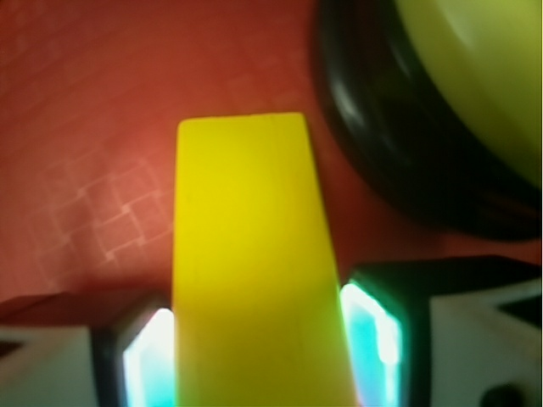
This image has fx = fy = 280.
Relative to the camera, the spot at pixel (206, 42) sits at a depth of sixty-six millimetres.
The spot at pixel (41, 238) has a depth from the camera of sixty-six millimetres.
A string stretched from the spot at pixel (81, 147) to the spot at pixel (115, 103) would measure thirteen millimetres.
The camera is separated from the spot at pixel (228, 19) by sixty-six millimetres.
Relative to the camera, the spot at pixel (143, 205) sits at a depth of sixty-seven millimetres.
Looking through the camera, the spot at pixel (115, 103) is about sixty-six millimetres away.
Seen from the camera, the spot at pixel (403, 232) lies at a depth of sixty-eight millimetres.
